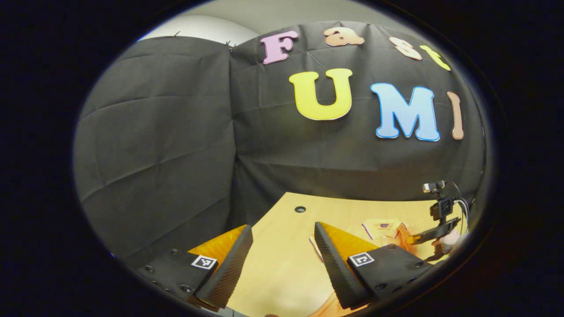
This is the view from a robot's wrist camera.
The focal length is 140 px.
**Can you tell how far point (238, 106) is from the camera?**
~1.008 meters

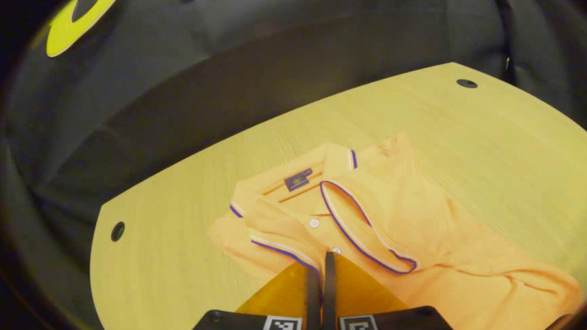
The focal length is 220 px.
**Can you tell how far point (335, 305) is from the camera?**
~0.076 meters

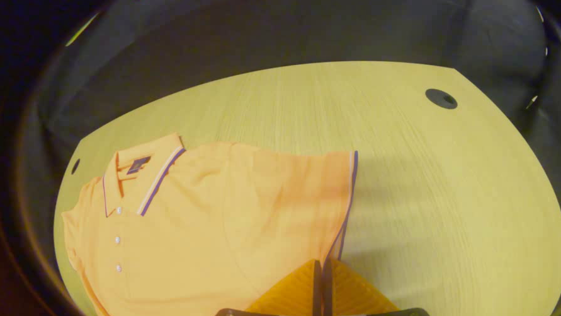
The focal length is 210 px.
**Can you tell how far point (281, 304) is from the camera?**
~0.076 meters

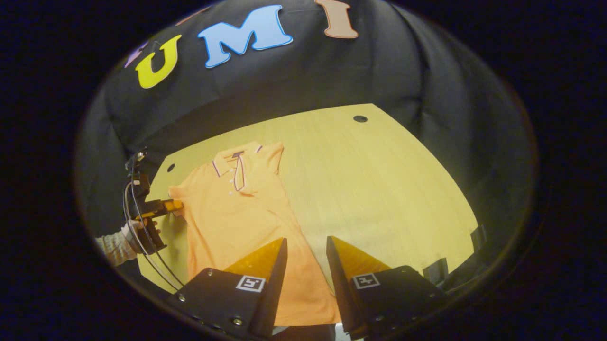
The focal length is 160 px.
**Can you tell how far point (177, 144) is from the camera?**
~0.594 meters

